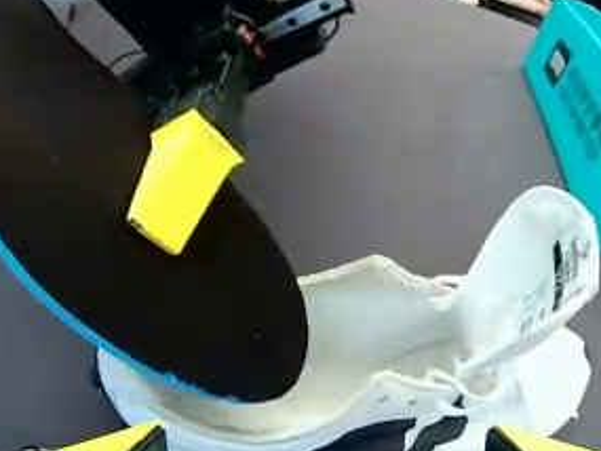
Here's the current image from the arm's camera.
(1) Tell me the distance from the camera to point (513, 167).
A: 22.0 cm
B: 42.9 cm
C: 5.8 cm
D: 11.3 cm
Solution: B
(2) Compared with point (473, 247), is the insole at (49, 154) closer to the camera?
A: No
B: Yes
Solution: B
(3) Please tell me the depth of point (123, 161) as seen from the camera.
A: 4.0 cm
B: 12.9 cm
C: 2.2 cm
D: 7.2 cm
Solution: B
